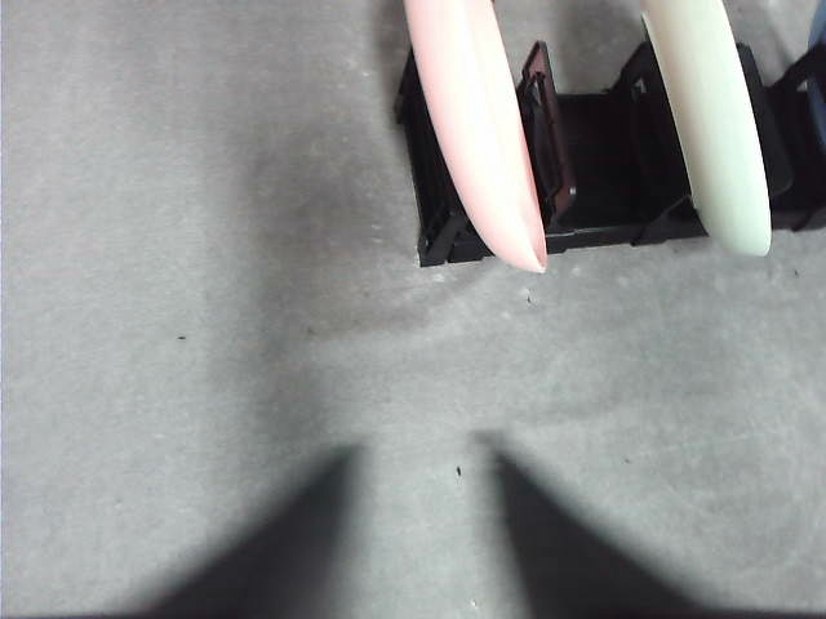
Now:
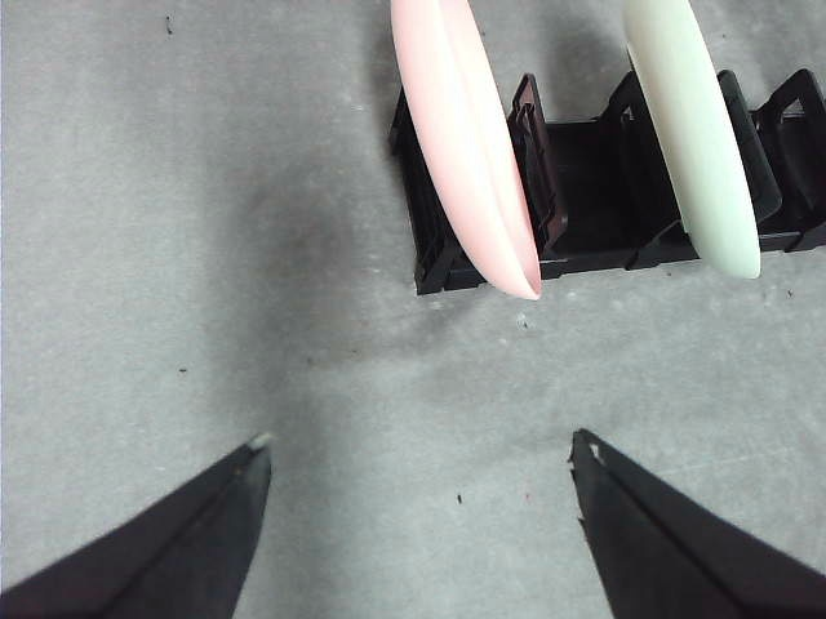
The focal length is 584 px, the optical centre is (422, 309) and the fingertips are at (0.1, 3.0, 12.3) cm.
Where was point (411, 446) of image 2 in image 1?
[411, 418]
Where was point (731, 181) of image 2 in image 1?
[745, 155]
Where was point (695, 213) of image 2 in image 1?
[706, 191]
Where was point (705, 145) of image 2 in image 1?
[720, 118]
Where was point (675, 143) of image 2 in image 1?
[689, 116]
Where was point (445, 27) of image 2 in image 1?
out of view
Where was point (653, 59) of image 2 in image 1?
[671, 30]
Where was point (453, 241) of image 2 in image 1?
[459, 213]
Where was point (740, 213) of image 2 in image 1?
[752, 189]
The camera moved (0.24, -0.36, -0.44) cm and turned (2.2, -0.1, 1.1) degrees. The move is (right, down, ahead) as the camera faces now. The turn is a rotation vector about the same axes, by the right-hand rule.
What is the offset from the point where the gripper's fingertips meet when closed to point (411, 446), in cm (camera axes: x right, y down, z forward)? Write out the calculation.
Same point in image 1: (411, 418)
Lens distortion: small
Corrected for the turn = (411, 418) rotated by (-2.2, 0.1, -1.1) degrees = (414, 442)
Shift in y = 442 − 446 = -4 px, too small to triangulate
Estimated depth ≈ 35.6 cm
Right of the camera = (x − centre x) × depth / focal length = (411 − 422) × 35.6 / 584 = -0.7 cm
Down from the camera = (y − centre y) × depth / focal length = (446 − 309) × 35.6 / 584 = 8.4 cm
From the fingertips = (right, down, depth) − fingertips = (-0.7, 8.4, 35.6) − (0.1, 3.0, 12.3) = (-0.8, 5.4, 23.3) cm
Between the fingers? no
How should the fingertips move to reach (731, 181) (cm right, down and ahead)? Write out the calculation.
Same point in image 1: (745, 155)
Lens distortion: small
Corrected for the turn = (745, 155) rotated by (-2.2, 0.1, -1.1) degrees = (740, 173)
Shift in x = 740 − 731 = 9 px, too small to triangulate
Estimated depth ≈ 28.6 cm
Right of the camera = (x − centre x) × depth / focal length = (731 − 422) × 28.6 / 584 = 15.1 cm
Down from the camera = (y − centre y) × depth / focal length = (181 − 309) × 28.6 / 584 = -6.3 cm
From the fingertips = (right, down, depth) − fingertips = (15.1, -6.3, 28.6) − (0.1, 3.0, 12.3) = (15.0, -9.3, 16.3) cm
Between the fingers? no
